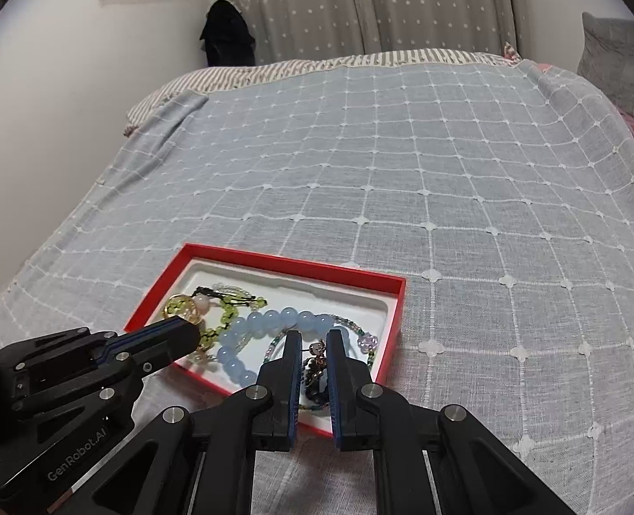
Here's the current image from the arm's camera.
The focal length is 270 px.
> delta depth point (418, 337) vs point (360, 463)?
Around 5.7cm deeper.
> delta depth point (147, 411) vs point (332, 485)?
Around 4.6cm deeper.
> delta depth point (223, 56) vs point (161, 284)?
Around 182.2cm deeper.
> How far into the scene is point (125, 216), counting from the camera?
It's 45.1cm away.
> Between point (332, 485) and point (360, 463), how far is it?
Somewhere around 2.1cm.
